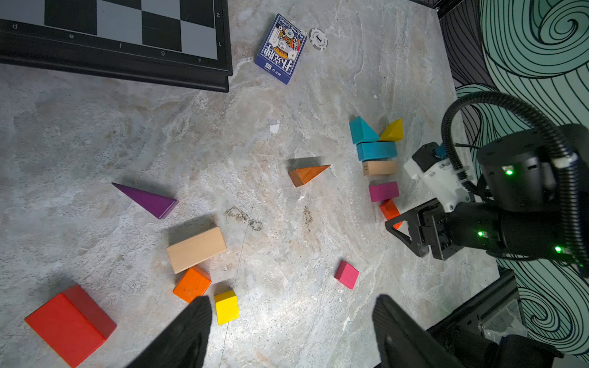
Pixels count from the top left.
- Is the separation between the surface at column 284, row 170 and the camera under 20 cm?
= no
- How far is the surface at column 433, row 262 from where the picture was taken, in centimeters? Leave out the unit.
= 43.5
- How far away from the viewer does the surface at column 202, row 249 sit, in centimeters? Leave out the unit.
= 23.6
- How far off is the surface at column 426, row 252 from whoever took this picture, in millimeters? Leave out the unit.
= 316
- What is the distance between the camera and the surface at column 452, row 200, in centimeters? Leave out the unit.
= 29.4
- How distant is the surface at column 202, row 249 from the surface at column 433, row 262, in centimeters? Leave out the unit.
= 45.7
